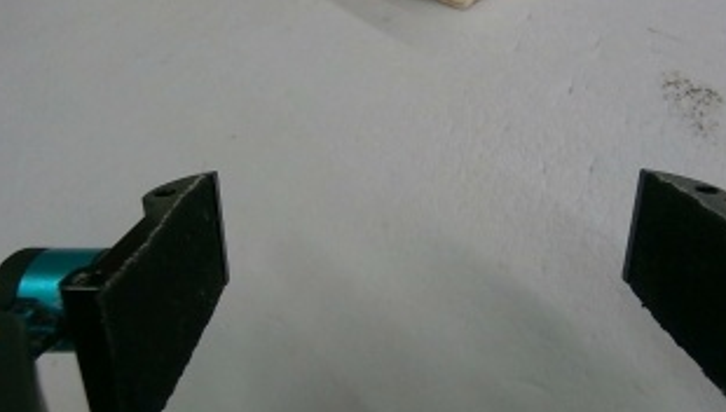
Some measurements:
1. I want the one farther from the camera, the spot at pixel (193, 251) or the spot at pixel (277, 293). Tell me briefly.
My answer is the spot at pixel (277, 293).
2. Distance between the spot at pixel (492, 78) and the spot at pixel (237, 193) please
Tell me briefly.
approx 9.5 centimeters
3. What distance is the spot at pixel (652, 24) from the camera at? Tell me briefly.
It's about 17.8 centimeters away.
4. What's the spatial distance between the spot at pixel (652, 24) and the spot at pixel (125, 143)? Tell me briefly.
Straight line: 19.6 centimeters.
5. What's the camera's distance to the spot at pixel (507, 225)? Tell me briefly.
Roughly 14.2 centimeters.
